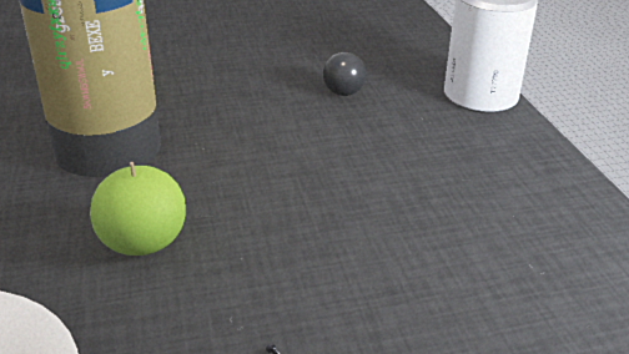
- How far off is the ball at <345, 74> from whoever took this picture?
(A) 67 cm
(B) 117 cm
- A
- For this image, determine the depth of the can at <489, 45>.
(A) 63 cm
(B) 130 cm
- A
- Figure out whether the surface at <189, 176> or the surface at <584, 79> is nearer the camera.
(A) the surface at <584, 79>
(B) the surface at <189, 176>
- B
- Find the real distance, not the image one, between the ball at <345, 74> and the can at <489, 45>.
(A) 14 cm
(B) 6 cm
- A
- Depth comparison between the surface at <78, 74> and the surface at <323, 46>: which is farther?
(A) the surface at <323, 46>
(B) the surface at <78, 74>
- A
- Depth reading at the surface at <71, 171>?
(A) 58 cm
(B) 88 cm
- A
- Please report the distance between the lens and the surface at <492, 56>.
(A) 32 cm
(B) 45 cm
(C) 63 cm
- C
